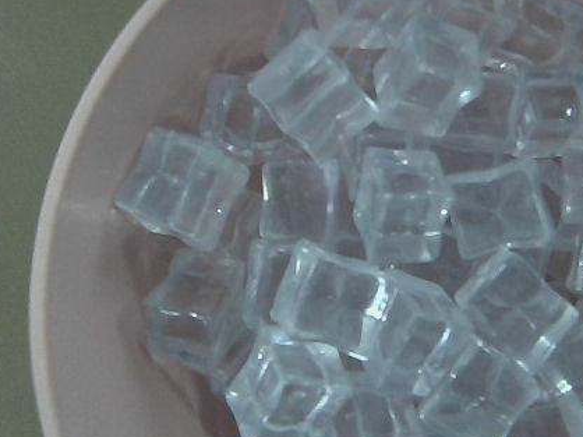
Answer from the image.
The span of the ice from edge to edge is 24 mm.
